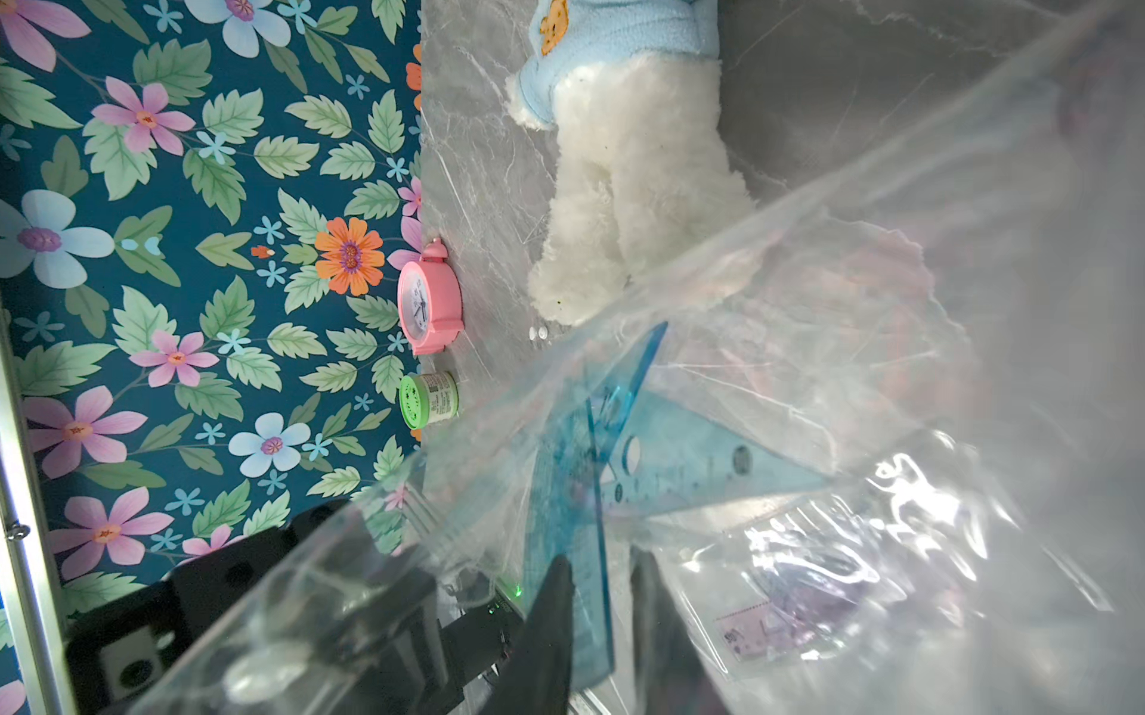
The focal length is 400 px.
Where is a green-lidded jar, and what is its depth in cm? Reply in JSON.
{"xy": [427, 400], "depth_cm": 52.2}
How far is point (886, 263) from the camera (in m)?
0.211
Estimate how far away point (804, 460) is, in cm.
24.8
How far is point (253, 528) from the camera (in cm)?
58.6
